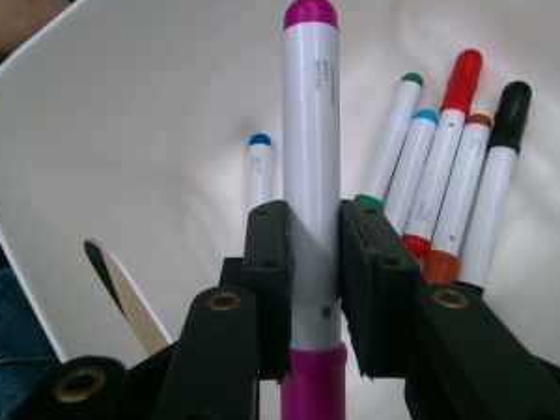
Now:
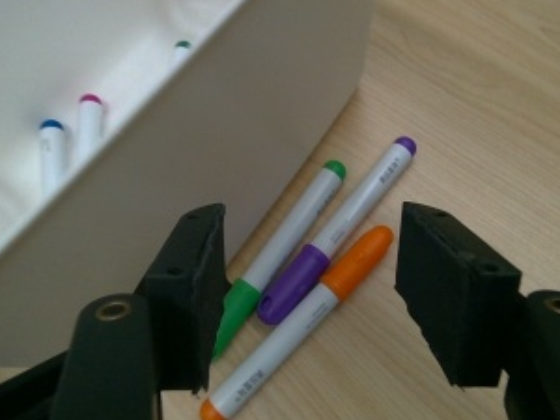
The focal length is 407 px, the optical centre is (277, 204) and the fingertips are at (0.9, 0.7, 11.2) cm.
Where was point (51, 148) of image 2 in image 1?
[261, 169]
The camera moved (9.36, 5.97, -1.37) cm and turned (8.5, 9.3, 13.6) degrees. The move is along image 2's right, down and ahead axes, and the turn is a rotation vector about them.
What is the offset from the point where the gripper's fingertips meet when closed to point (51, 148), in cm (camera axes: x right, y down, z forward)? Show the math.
Match in image 1: (261, 169)
Lens distortion: small
Without the rotation = (261, 169) rotated by (-8.5, -9.3, -13.6) degrees = (194, 242)
Disparity in x = 194 - 51 = 143 px
Pixels from centre = 194 - 277 = -83 px
Depth = (focal length * move right - pixels from centre * move ahead) / disparity = (407 * 9.36 - (-83) * (-1.37)) / 143 = (3809.52 - 113.71) / 143 = 3695.81 / 143 = 25.8 cm
Right of the camera = (x - centre x) * depth / focal length = (51 - 277) * 25.8 / 407 = -14.3 cm
Down from the camera = (y - centre y) * depth / focal length = (148 - 204) * 25.8 / 407 = -3.5 cm
Offset = (right, down, depth) - fingertips = (-14.3, -3.5, 25.8) - (0.9, 0.7, 11.2) = (-15.2, -4.2, 14.6) cm
Would the fingertips close on that exact spot? no
